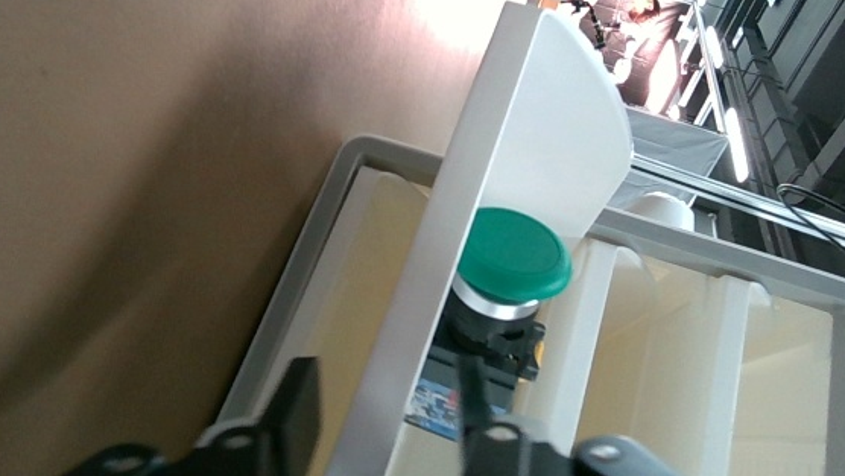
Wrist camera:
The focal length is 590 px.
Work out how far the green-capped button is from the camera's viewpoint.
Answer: Approx. 18.0 centimeters
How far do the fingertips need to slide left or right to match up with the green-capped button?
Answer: Right 3.7 centimeters
